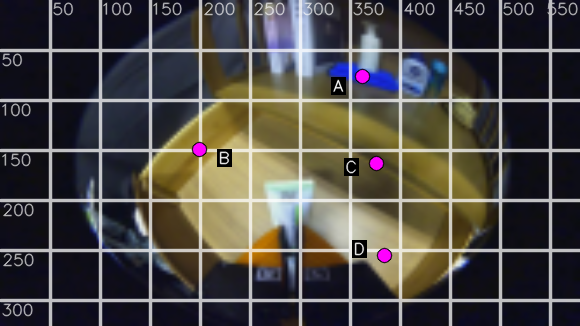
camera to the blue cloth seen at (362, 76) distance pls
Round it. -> 19 cm
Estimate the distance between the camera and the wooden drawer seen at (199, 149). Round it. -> 25 cm
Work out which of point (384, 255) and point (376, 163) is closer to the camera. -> point (376, 163)
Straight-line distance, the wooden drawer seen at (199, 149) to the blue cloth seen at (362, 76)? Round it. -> 35 cm
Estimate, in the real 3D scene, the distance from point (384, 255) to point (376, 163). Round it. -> 18 cm
